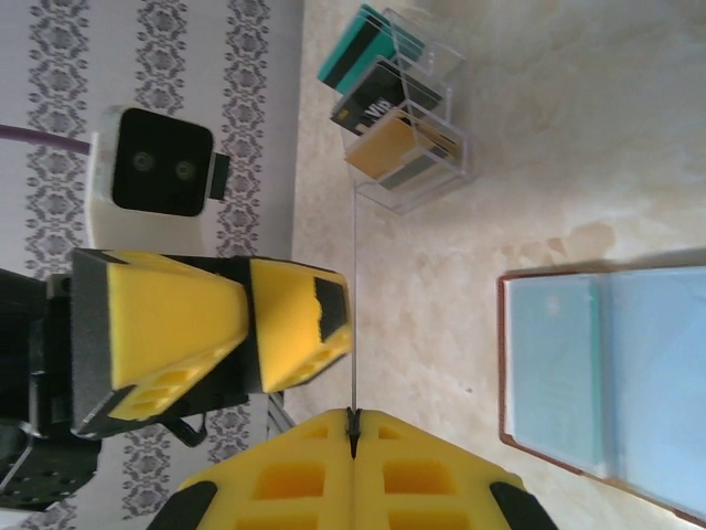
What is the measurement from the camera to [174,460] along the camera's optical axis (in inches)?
28.63

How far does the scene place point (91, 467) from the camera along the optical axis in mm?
247

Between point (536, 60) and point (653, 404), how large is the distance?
0.649 ft

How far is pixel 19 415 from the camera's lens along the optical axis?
0.706 ft

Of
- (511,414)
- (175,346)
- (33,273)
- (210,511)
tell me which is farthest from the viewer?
(33,273)

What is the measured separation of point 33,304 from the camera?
0.206m

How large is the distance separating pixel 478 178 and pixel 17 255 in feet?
2.127

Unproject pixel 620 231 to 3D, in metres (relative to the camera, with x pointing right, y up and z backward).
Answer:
(0.129, 0.019, -0.208)

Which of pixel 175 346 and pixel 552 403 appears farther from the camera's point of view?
pixel 552 403

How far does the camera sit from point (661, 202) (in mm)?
191

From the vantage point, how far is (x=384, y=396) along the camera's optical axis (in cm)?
41.0

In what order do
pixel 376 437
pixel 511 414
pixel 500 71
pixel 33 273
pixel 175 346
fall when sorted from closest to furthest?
pixel 376 437 < pixel 175 346 < pixel 511 414 < pixel 500 71 < pixel 33 273

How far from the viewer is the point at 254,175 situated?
2.460 ft

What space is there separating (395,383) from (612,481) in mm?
205

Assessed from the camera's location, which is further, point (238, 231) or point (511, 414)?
point (238, 231)

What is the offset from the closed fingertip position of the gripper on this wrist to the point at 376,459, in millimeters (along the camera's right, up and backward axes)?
(3, 4, 23)

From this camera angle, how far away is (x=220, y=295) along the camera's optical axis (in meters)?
0.118

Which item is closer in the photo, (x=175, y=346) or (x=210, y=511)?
(x=210, y=511)

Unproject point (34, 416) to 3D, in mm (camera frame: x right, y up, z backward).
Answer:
(-112, -52, -151)

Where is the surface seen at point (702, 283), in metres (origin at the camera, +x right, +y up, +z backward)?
(0.136, -0.005, -0.167)

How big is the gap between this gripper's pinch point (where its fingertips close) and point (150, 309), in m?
0.065

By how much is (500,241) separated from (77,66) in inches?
26.41

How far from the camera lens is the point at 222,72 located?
717 mm

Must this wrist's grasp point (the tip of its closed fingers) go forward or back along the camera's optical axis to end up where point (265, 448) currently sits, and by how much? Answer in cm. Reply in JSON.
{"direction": "back", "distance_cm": 2.0}

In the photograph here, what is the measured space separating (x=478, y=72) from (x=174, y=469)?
748mm

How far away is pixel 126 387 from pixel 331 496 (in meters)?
0.078

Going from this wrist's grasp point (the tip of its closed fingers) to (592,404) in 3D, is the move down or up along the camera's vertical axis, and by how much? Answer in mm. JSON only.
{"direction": "down", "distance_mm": 29}
